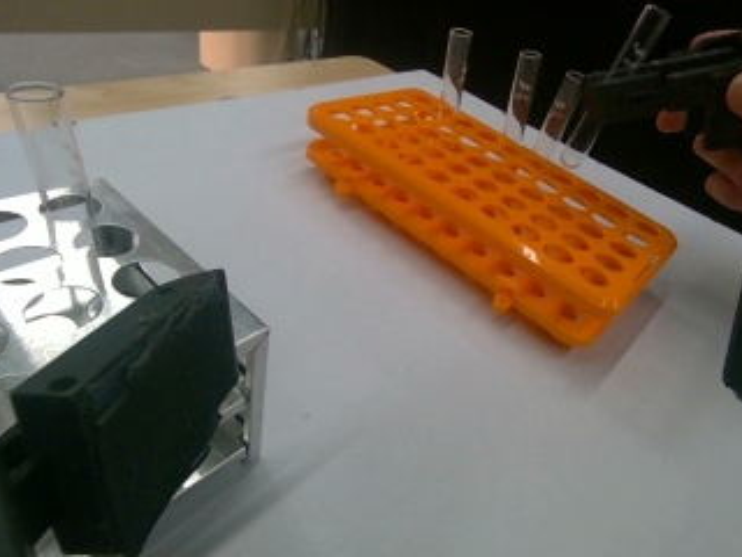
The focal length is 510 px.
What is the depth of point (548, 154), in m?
0.367
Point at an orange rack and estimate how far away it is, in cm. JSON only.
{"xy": [564, 251], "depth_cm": 28.6}
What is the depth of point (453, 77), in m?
0.348
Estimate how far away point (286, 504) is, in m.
0.189
